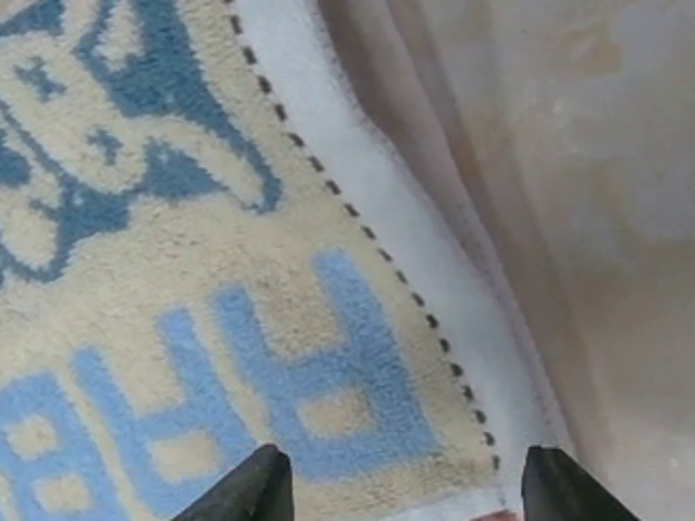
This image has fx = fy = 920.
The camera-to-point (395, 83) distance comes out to 161 mm.
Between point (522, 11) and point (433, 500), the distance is 91 mm.
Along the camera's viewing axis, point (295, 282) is 172 mm out.
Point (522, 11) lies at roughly 148 mm from the camera.
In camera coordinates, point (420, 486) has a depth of 174 mm.
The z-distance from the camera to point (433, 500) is 174 mm.
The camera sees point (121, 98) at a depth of 170 mm.
